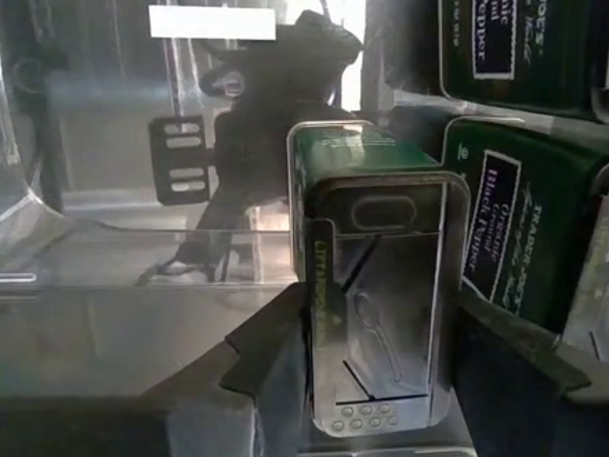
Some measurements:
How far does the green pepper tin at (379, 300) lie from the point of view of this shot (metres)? ~0.083 m.
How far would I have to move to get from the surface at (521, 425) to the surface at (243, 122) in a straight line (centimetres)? ~12.1 cm.
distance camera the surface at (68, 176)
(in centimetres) ~15.3 cm.
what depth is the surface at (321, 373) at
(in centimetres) ~8.8 cm.
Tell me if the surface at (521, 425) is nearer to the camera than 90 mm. Yes.
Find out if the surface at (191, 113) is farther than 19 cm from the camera No.
